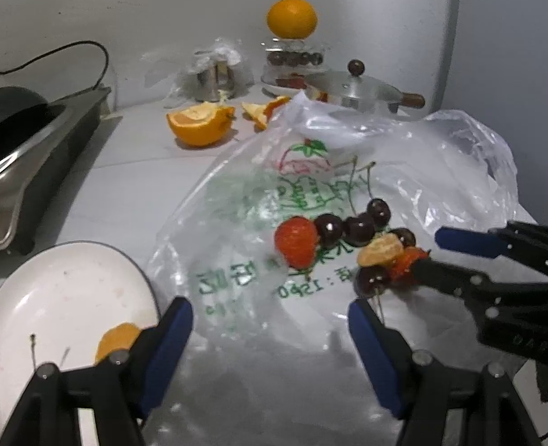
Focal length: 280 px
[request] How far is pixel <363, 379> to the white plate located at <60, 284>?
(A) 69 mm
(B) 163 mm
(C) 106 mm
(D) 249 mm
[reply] D
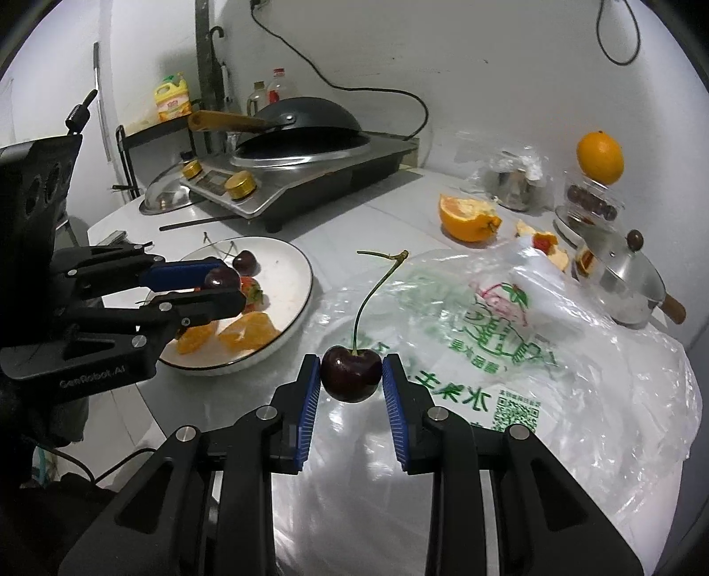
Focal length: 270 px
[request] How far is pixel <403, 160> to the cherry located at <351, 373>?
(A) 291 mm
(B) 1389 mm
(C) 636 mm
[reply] C
